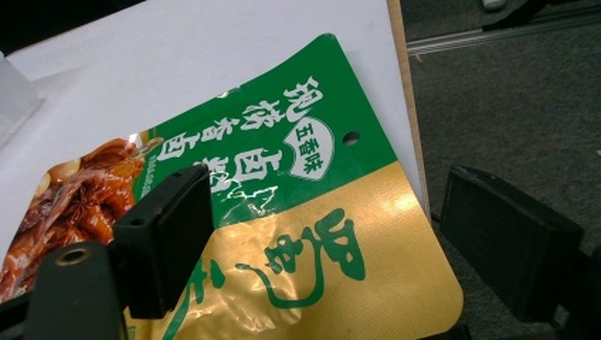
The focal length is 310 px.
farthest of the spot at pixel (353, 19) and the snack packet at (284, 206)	the spot at pixel (353, 19)
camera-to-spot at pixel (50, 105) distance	0.332 m
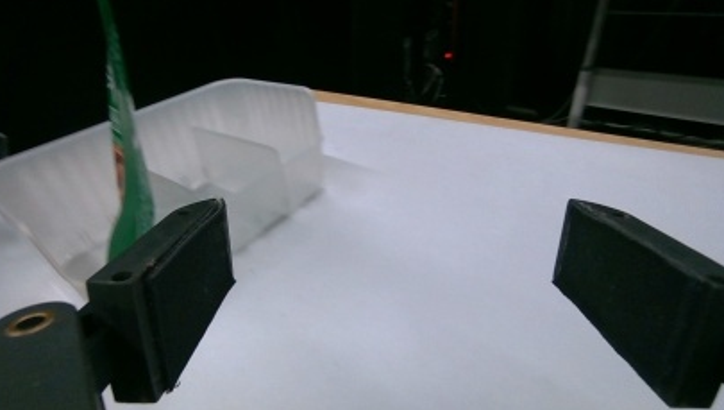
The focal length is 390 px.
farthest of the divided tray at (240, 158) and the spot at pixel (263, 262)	the divided tray at (240, 158)
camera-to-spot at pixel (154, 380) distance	0.066 m
